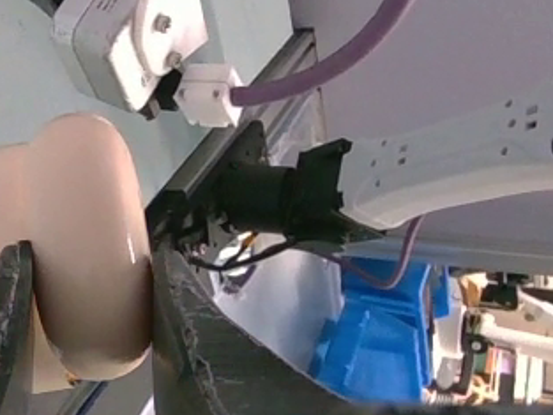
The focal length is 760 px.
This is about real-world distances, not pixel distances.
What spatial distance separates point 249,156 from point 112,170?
2.058 feet

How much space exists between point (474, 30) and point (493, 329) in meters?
0.891

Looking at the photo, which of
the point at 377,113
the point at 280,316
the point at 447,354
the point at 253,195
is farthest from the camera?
the point at 447,354

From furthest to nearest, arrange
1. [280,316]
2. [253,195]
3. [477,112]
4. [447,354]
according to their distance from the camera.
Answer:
1. [447,354]
2. [280,316]
3. [253,195]
4. [477,112]

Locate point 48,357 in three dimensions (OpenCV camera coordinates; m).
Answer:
(-0.042, 0.028, 0.138)

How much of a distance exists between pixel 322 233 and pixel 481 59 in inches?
14.39

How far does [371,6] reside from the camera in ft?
3.009

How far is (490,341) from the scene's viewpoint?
1.661m

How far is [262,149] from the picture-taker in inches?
31.61

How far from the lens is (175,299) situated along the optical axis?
0.368ft

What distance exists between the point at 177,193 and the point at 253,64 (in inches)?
8.25

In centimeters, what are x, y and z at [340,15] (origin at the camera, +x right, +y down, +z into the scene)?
(7.2, -23.0, 93.4)

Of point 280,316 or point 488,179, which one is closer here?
point 488,179

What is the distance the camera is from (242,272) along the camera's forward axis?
786 mm

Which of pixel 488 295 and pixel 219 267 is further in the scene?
pixel 488 295

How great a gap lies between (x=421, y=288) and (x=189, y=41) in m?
0.891

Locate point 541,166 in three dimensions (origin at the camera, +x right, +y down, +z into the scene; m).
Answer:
(0.154, -0.025, 0.498)

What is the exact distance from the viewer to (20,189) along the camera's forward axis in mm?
146

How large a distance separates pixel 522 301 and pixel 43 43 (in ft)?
4.379

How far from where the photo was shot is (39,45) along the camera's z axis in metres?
0.462

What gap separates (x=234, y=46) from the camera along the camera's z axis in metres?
0.746

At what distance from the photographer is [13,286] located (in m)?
0.112

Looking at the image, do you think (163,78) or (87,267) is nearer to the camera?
(87,267)
